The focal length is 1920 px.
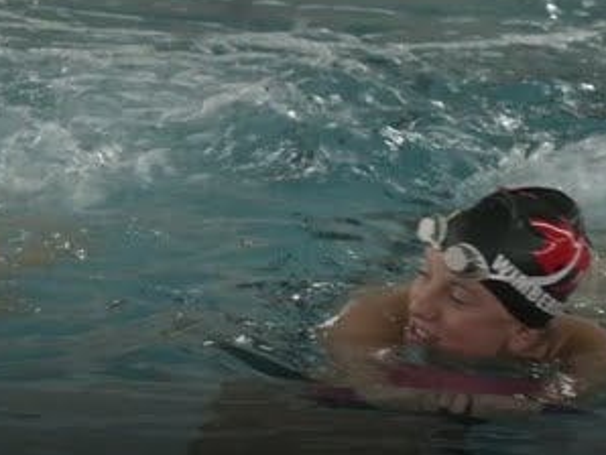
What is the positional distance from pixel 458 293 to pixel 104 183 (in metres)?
2.04

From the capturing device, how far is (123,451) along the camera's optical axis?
4.24 m

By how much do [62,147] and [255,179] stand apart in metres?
0.76

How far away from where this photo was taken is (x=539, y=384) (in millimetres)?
4869

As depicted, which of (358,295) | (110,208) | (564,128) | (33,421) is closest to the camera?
(33,421)

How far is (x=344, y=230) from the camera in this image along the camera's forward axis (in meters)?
6.37

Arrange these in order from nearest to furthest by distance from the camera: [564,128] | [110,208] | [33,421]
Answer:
[33,421] < [110,208] < [564,128]

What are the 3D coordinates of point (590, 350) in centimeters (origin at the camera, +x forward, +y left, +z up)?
(511, -75, -32)

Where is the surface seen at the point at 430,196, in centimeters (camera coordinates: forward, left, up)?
(677, -44, 11)

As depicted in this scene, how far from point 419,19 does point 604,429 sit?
5249 mm

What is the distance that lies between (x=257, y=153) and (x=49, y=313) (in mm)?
1881

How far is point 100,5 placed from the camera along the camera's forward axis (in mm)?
9585

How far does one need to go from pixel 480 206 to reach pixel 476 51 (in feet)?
12.7

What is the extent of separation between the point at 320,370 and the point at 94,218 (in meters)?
1.59

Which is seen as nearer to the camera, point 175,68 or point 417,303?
point 417,303

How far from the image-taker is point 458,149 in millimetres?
7248

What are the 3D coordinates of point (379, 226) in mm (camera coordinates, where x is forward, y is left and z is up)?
(6427, -252, 3)

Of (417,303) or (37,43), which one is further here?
(37,43)

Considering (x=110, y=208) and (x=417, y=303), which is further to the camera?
(x=110, y=208)

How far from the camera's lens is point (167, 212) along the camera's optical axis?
640 centimetres

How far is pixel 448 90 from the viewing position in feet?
26.3

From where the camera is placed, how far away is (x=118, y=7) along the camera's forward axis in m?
9.54

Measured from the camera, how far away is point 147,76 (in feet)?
26.4
